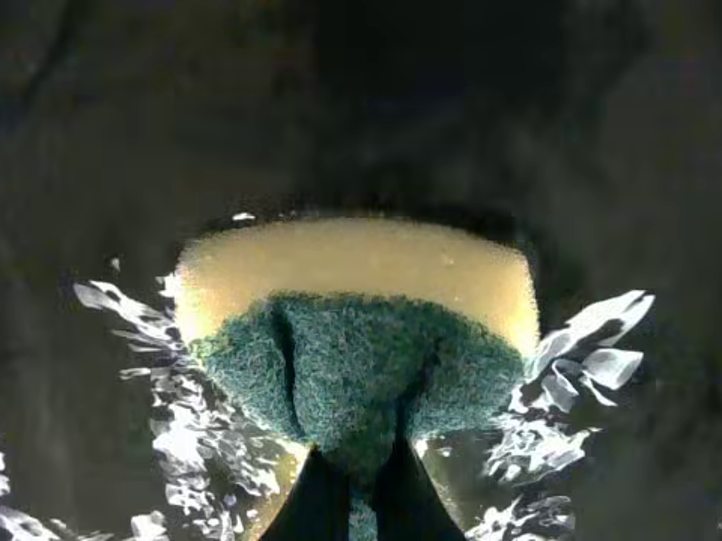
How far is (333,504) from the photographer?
0.065m

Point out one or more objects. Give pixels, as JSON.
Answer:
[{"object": "black tray", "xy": [23, 179]}]

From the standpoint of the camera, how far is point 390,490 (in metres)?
0.068

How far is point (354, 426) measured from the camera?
8.5 centimetres

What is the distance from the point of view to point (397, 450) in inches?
3.12

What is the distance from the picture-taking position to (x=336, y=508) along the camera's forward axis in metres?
0.065

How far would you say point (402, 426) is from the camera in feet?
0.287
